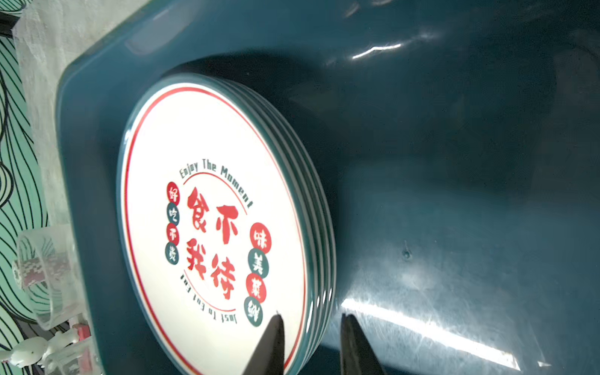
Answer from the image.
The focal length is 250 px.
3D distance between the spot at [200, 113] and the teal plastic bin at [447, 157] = 14cm
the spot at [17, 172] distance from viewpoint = 50cm
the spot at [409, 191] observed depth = 13cm
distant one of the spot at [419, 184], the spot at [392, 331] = The spot at [392, 331]
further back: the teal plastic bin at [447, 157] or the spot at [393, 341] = The spot at [393, 341]
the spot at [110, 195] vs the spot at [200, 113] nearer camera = The spot at [200, 113]
